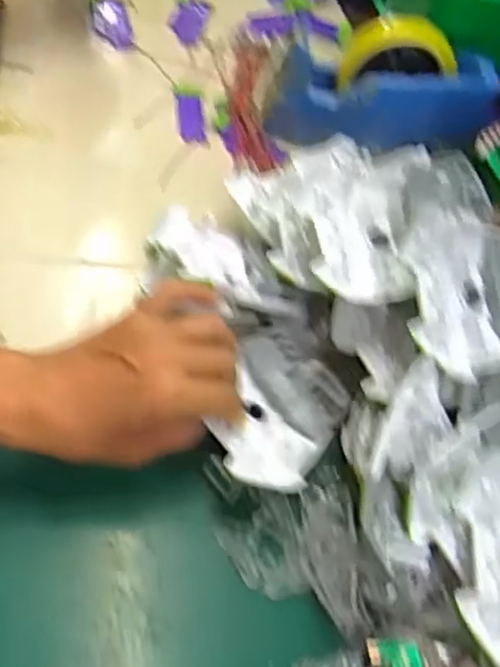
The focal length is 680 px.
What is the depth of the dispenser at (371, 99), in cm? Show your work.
Edges: (274, 83), (499, 116)
Actual size ~ 21.0 cm
Apparent size = sqrt((499 - 274)**2 + (116 - 83)**2) = 227 px
Distance = focal length * actual size / apparent size = 680 * 21.0 / 227 = 62.9 cm
